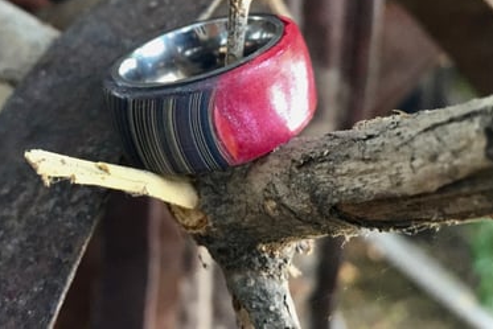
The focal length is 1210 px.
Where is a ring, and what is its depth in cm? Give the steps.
Position in the image: (210, 97)
Edges: (113, 120), (311, 70)
Size in the image = √((311 - 113)² + (120 - 70)²) = 204 px
Physical size ≈ 2.3 cm
Depth = focal length · physical size / size in the image = 1210 · 2.3 / 204 = 13.6 cm
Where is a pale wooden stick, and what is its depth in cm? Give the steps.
Position in the image: (113, 177)
Edges: (24, 156), (197, 196)
Size in the image = √((197 - 24)² + (196 - 156)²) = 178 px
Physical size ≈ 1.9 cm
Depth = focal length · physical size / size in the image = 1210 · 1.9 / 178 = 12.9 cm
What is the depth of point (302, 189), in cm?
12.9
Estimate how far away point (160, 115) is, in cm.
13.1
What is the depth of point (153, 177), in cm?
13.4
